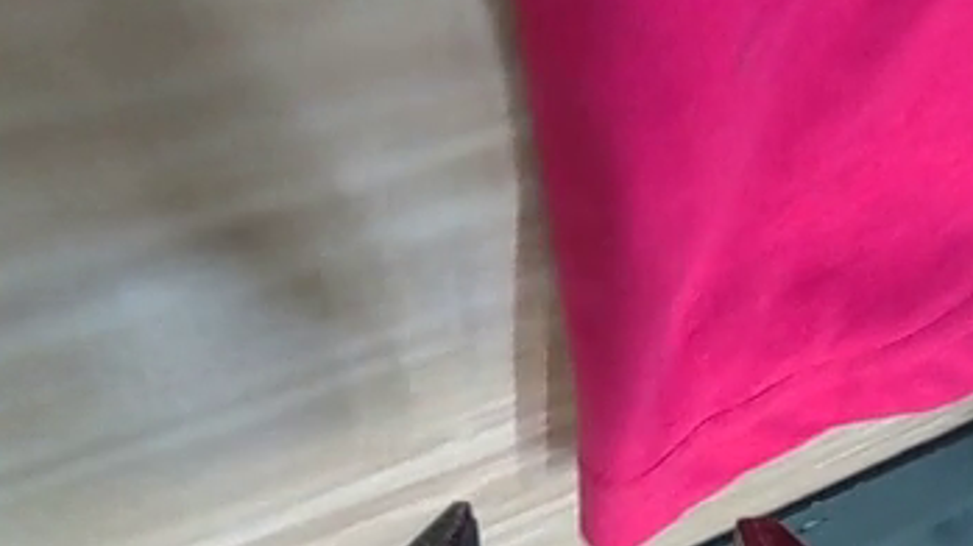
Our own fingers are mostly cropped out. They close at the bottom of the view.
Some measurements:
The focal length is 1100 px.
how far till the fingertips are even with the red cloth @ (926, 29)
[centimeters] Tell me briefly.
The red cloth: 5.3 cm.
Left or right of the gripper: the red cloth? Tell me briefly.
Right, that's it.
